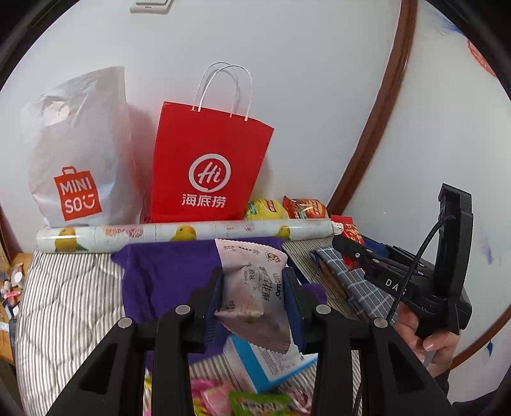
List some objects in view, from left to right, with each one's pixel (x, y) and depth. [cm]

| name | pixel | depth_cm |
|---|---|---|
| purple cloth | [158, 278] | 30.9 |
| red paper bag | [207, 163] | 35.7 |
| blue and white box | [256, 369] | 19.0 |
| yellow chip bag | [258, 209] | 53.8 |
| purple cloth | [318, 290] | 36.0 |
| plaid fabric | [369, 302] | 37.9 |

